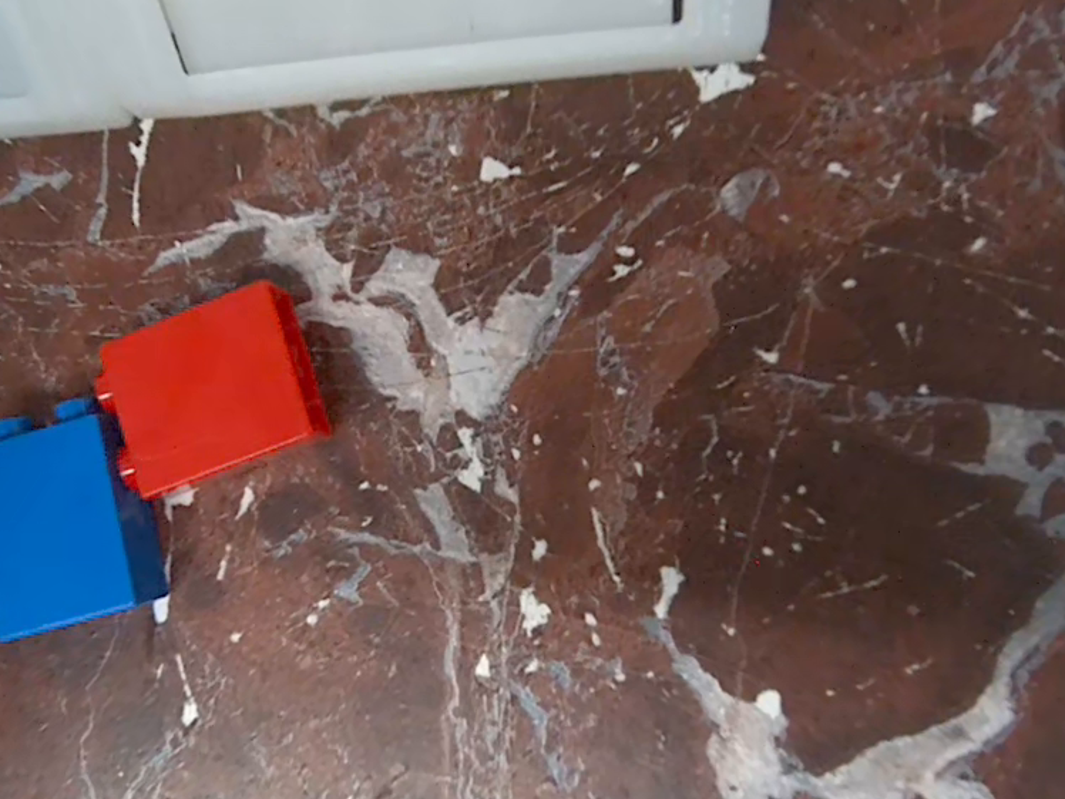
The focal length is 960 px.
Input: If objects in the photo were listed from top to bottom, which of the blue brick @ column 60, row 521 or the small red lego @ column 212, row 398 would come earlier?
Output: the small red lego
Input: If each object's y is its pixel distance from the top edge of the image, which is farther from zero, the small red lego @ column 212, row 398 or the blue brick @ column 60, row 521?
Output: the blue brick
